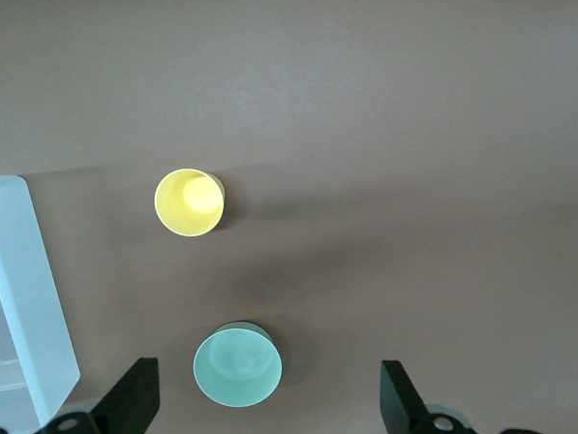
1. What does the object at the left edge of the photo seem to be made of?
It looks like smooth, light blue plastic.
2. Measure the straight-line distance from the point at (x=428, y=373) to the point at (x=164, y=58). In cm, please.
57.6
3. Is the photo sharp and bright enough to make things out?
Yes, it is reasonably sharp and evenly lit, with soft shadows on the surface.
4. Judging from the image, how far is the cup near (x=189, y=203) from the spot near (x=235, y=364) in cm?
24.2
5. What's the camera's distance to the spot near (x=235, y=364) in cm?
53.9
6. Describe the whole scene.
A yellow cup and a teal cup sit on a plain grey-brown surface, seen from above. Part of a light blue container shows at the left edge. Two dark gripper fingers reach in from the bottom of the view.
